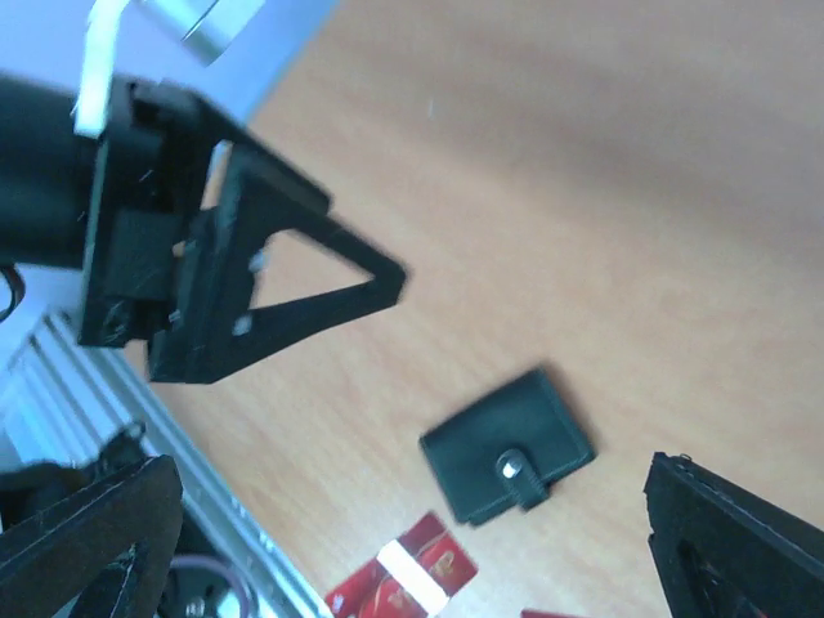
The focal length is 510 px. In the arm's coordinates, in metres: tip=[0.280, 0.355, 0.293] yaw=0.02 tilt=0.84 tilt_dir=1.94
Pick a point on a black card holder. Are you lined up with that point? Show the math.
Black card holder: pixel (496, 456)
Spot straight below the gripper: (559, 477)
Error right in the picture ≈ -0.042 m
Error up in the picture ≈ 0.014 m
Picture right, in the arm's axes = (cos(yaw), sin(yaw)) = (cos(0.02), sin(0.02)) = (1.000, 0.020)
Picture up, in the arm's axes = (-sin(yaw), cos(yaw)) = (-0.020, 1.000)
Move = error right × picture right + error up × picture up = -0.042 × (1.000, 0.020) + 0.014 × (-0.020, 1.000) = (-0.042, 0.013) m
Target = tip + move = (0.280, 0.355) + (-0.042, 0.013) = (0.238, 0.368) m
Length of the move = √((-0.042)² + 0.013²) = 0.044 m
Lined up (within 0.02 m)? 0.044 ≥ 0.02, so no
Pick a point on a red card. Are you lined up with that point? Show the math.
Red card: pixel (370, 592)
Spot straight below the gripper: (559, 477)
Error right in the picture ≈ -0.147 m
Error up in the picture ≈ -0.083 m
Picture right, in the arm's axes = (cos(yaw), sin(yaw)) = (cos(0.02), sin(0.02)) = (1.000, 0.020)
Picture up, in the arm's axes = (-sin(yaw), cos(yaw)) = (-0.020, 1.000)
Move = error right × picture right + error up × picture up = -0.147 × (1.000, 0.020) + (-0.083) × (-0.020, 1.000) = (-0.145, -0.086) m
Target = tip + move = (0.280, 0.355) + (-0.145, -0.086) = (0.135, 0.269) m
Length of the move = √((-0.145)² + (-0.086)²) = 0.169 m
Lined up (within 0.02 m)? 0.169 ≥ 0.02, so no
